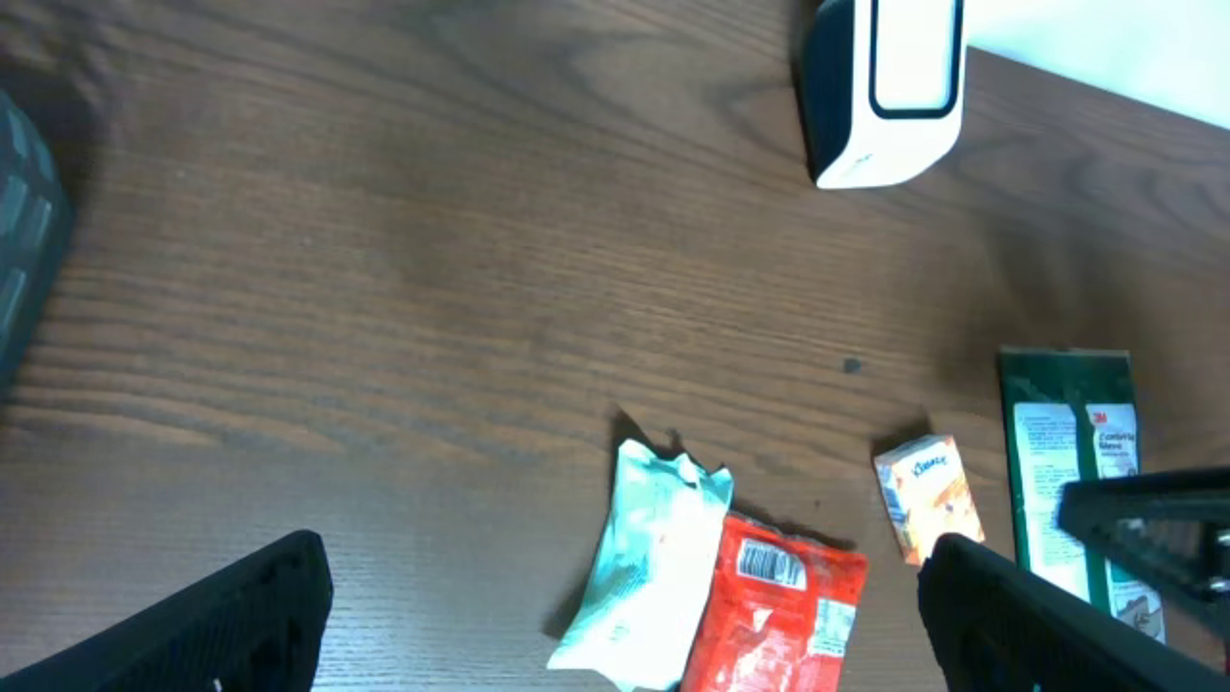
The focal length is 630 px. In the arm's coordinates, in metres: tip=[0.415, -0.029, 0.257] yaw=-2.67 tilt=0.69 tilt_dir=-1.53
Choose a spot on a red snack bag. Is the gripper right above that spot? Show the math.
Red snack bag: at (788, 579)
Spot straight below the gripper: (457, 479)
Error right in the picture ≈ 0.189 m
Error up in the picture ≈ -0.057 m
Picture right, in the arm's axes = (cos(yaw), sin(yaw)) = (cos(-2.67), sin(-2.67)) = (-0.891, -0.454)
Picture up, in the arm's axes = (-sin(yaw), cos(yaw)) = (0.454, -0.891)
Move = error right * picture right + error up * picture up = 0.189 * (-0.891, -0.454) + (-0.057) * (0.454, -0.891) = (-0.194, -0.035) m
Target = tip + move = (0.415, -0.029) + (-0.194, -0.035) = (0.221, -0.064) m
Distance to move = sqrt((-0.194)^2 + (-0.035)^2) = 0.197 m
Lined up (within 0.02 m)? 0.197 >= 0.02, so no
